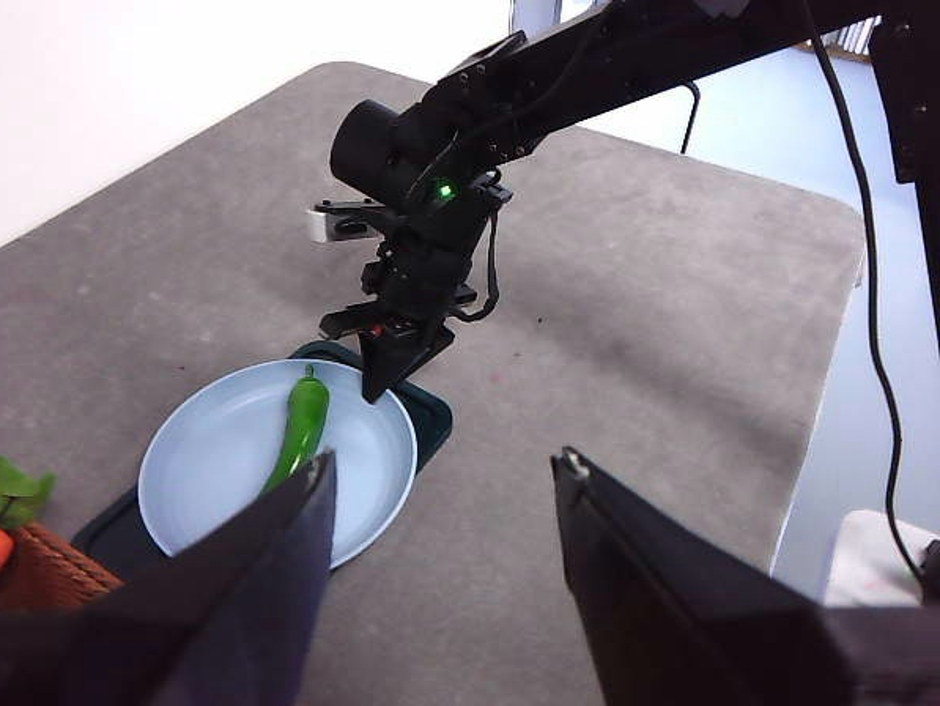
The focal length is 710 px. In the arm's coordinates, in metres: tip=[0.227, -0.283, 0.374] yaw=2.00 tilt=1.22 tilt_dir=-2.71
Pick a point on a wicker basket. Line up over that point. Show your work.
Wicker basket: pixel (46, 575)
Going straight down, the gripper lands: below the image
Offset right in the image ~ -0.251 m
Offset up in the image ~ 0.163 m
Image right, in the arm's axes = (cos(yaw), sin(yaw)) = (cos(2.00), sin(2.00)) = (-0.416, 0.909)
Image up, in the arm's axes = (-sin(yaw), cos(yaw)) = (-0.909, -0.416)
Move = offset right * image right + offset up * image up = -0.251 * (-0.416, 0.909) + 0.163 * (-0.909, -0.416) = (-0.044, -0.296) m
Target = tip + move = (0.227, -0.283) + (-0.044, -0.296) = (0.183, -0.579) m
Distance to move = sqrt((-0.044)**2 + (-0.296)**2) = 0.299 m
Lined up before moving (within 0.02 m)? 0.299 >= 0.02, so no
